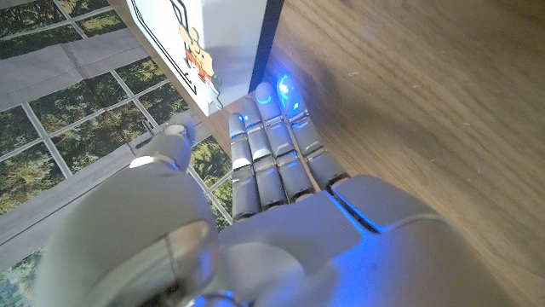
Input: Estimate depth: the surface at (490, 141). Tell me briefly.
Output: The camera is separated from the surface at (490, 141) by 11.0 cm.
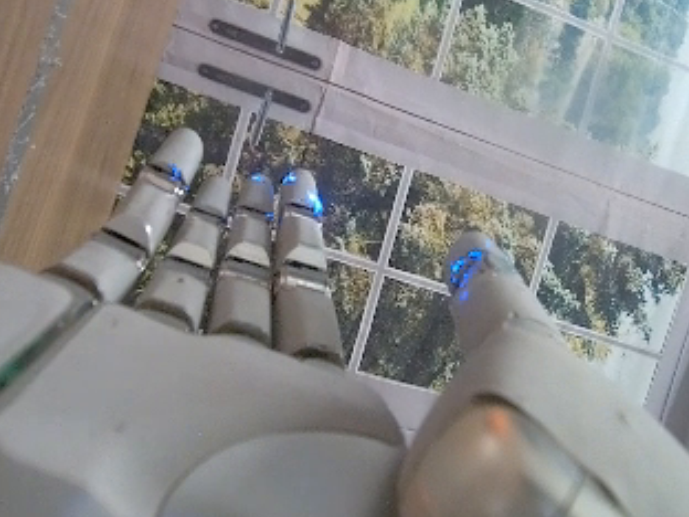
Input: Estimate depth: the surface at (652, 281). Tell me briefly.
Output: The camera is separated from the surface at (652, 281) by 65.5 cm.
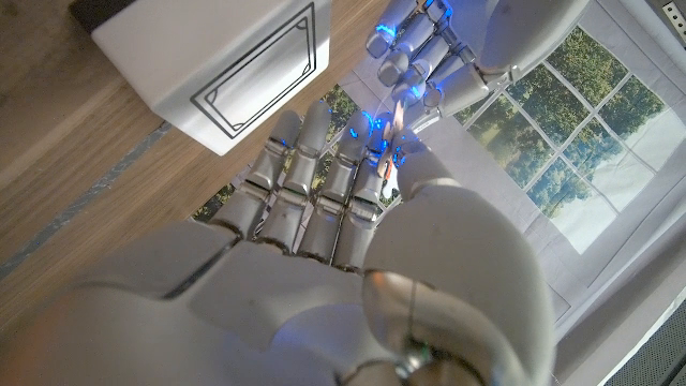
Input: Estimate depth: the surface at (496, 144). Tell me briefly.
Output: The camera is separated from the surface at (496, 144) by 56.5 cm.
